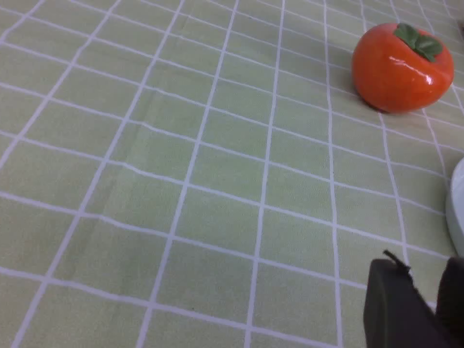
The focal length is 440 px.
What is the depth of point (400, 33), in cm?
34.5
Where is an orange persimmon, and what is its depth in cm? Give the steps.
Pixel: (402, 61)
Edges: (352, 68), (453, 68)
Apparent span = 453 - 352 = 101 px
Actual span ≈ 8.0 cm
Distance = focal length × actual span / apparent span = 440 × 8.0 / 101 = 34.9 cm
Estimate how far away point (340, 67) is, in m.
0.400
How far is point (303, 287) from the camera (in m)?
0.226
